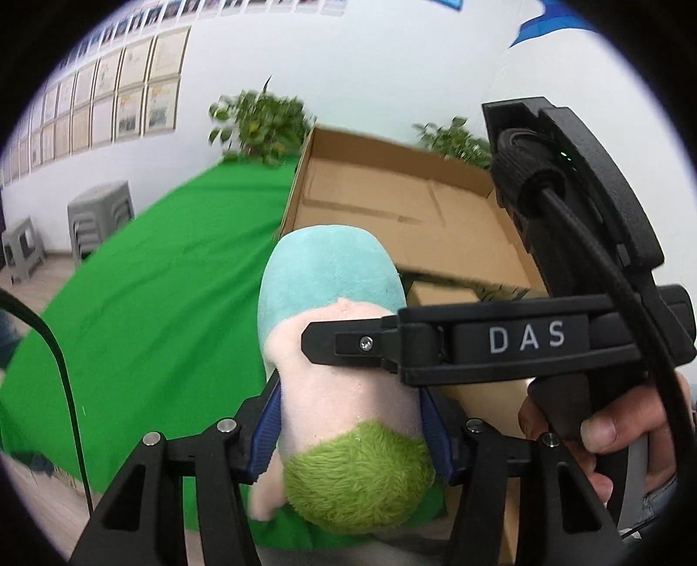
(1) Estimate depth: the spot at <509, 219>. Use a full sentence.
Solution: From the lens, the spot at <509, 219> is about 0.516 metres away.
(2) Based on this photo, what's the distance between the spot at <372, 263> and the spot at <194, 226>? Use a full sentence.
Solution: Between the spot at <372, 263> and the spot at <194, 226>, the distance is 0.429 metres.
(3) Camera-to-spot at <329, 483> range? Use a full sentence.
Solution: In camera coordinates, the spot at <329, 483> has a depth of 0.080 metres.
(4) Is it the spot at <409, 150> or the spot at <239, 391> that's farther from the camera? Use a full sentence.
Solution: Between the spot at <409, 150> and the spot at <239, 391>, the one lying at greater depth is the spot at <409, 150>.
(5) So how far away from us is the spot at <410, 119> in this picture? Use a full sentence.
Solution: The range from the camera to the spot at <410, 119> is 1.151 metres.
